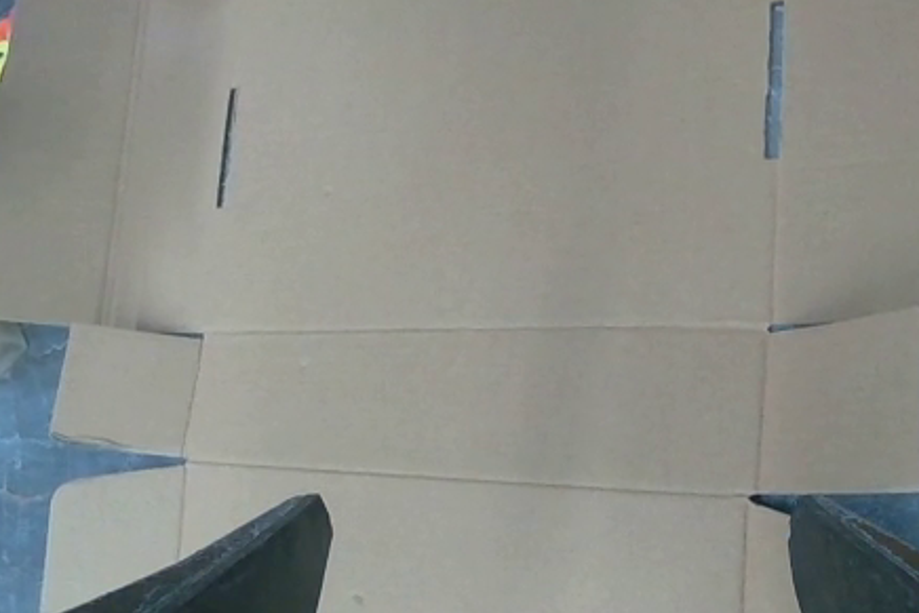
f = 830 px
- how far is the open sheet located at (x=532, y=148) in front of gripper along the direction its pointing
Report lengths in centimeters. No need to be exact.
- around 21 cm
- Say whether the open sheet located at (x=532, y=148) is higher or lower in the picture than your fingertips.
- higher
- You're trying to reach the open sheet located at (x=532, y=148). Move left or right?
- left
